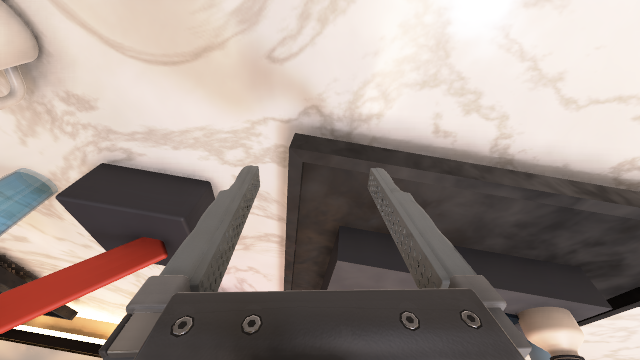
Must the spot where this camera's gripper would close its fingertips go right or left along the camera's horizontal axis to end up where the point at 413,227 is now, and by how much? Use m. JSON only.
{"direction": "right", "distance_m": 0.047}

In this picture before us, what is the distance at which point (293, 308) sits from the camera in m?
0.055

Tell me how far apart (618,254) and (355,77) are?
0.417 m

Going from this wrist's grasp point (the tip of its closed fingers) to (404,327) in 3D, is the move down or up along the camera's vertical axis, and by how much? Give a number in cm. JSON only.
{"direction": "down", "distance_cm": 3.6}

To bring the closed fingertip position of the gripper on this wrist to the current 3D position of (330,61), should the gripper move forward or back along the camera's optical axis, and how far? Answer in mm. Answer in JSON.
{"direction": "forward", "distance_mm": 59}

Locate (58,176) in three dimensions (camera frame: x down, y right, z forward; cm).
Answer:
(-0.6, -46.5, 40.2)

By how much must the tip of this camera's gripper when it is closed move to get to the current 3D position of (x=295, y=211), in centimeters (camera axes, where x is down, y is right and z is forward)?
(4.3, -2.8, 12.6)

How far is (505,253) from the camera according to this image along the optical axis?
325 mm

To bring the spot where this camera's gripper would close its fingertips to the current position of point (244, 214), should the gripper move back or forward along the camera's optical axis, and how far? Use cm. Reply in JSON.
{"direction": "back", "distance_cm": 4.4}

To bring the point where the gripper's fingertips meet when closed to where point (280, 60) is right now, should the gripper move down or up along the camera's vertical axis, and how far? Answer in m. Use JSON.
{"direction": "up", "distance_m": 0.121}

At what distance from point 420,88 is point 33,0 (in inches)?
15.56

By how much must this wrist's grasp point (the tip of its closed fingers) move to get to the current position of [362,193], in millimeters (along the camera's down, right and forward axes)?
(19, 57, 113)

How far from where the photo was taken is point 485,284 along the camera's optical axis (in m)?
0.075

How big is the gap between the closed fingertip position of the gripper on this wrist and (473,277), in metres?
0.113

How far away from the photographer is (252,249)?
19.23 inches

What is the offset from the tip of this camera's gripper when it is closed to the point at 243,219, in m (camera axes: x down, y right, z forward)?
(0.024, -0.038, -0.044)

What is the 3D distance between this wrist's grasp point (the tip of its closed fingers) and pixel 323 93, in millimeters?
124

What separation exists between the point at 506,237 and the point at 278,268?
1.431ft

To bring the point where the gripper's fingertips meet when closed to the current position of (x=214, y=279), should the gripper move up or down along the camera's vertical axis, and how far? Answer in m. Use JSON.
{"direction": "down", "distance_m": 0.040}

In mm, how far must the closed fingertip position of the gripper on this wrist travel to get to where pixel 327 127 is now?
125
